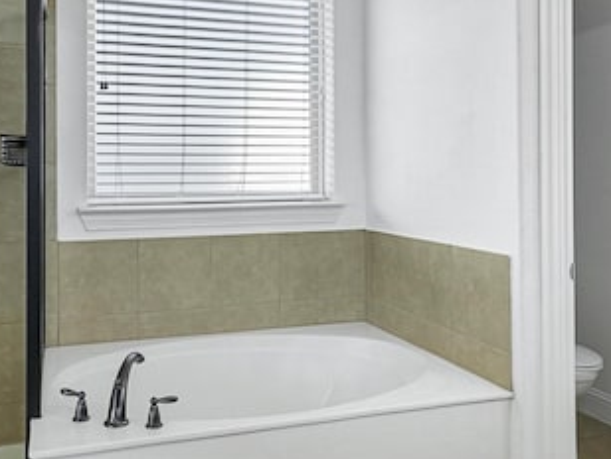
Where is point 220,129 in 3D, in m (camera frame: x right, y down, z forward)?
(-0.37, -0.44, 3.10)

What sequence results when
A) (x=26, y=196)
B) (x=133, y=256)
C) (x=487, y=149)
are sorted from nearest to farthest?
(x=26, y=196), (x=487, y=149), (x=133, y=256)

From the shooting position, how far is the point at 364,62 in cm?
330

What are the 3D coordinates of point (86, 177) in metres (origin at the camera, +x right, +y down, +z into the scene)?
(-0.89, -0.21, 2.86)

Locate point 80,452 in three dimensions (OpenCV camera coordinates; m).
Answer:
(-0.59, 0.57, 1.90)

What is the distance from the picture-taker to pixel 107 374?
8.79 feet

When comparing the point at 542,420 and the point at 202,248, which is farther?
the point at 202,248

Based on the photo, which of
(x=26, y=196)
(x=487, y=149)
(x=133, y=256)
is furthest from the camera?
(x=133, y=256)

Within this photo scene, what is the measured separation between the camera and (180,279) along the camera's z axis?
3031 millimetres

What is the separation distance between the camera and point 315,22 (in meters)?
3.24

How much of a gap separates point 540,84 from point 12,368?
183cm

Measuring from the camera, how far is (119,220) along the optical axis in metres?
2.92

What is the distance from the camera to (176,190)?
9.97 feet

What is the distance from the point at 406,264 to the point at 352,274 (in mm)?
395

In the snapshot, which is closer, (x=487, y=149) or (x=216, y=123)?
(x=487, y=149)

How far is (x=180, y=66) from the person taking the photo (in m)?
3.00

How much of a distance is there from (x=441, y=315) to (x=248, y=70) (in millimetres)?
1319

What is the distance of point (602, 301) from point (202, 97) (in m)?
2.11

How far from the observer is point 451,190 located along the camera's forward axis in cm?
270

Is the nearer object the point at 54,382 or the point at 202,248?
the point at 54,382

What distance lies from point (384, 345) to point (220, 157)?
1042 mm

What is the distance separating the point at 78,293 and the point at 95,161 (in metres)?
0.54

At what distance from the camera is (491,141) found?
2.45 meters
